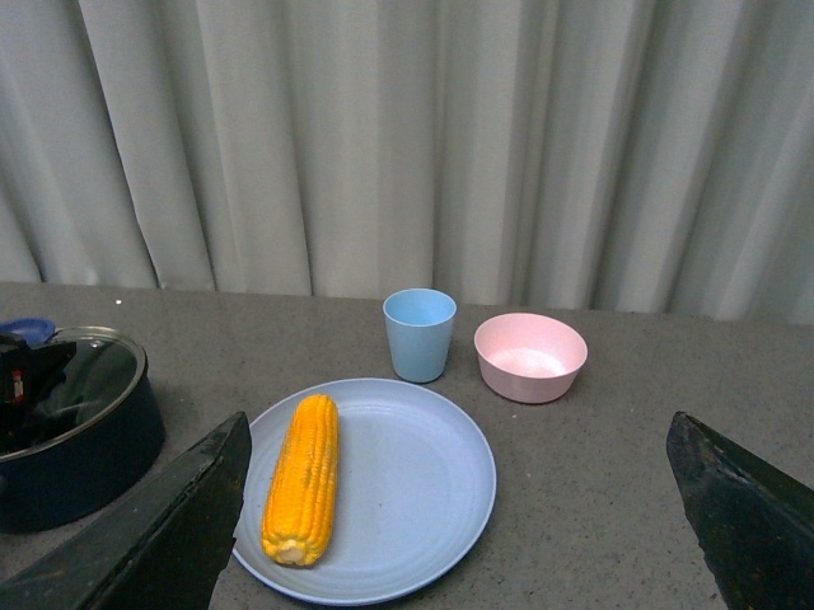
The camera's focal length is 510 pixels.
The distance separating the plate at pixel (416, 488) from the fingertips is 354 millimetres.
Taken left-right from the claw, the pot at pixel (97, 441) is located 250 millimetres to the left.
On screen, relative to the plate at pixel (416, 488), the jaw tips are higher.
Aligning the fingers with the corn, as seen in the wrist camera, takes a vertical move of 235 millimetres down.
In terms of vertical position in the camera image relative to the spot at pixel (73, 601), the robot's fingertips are further up.
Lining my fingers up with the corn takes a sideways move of 86 millimetres to the left.
